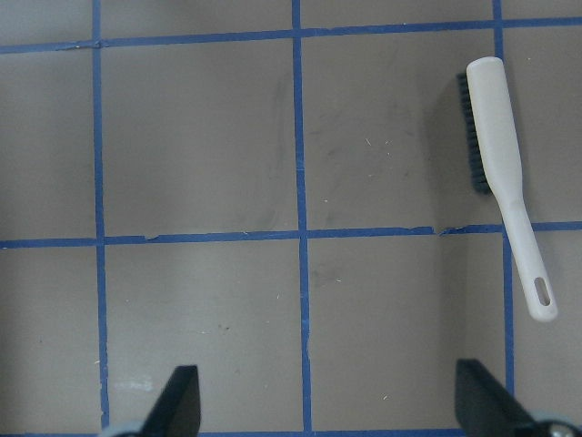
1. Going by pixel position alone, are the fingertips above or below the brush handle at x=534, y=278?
below
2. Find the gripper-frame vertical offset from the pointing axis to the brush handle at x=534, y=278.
2.4 cm down
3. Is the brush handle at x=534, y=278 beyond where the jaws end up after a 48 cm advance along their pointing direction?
no
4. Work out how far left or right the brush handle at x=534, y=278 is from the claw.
22.0 cm to the right
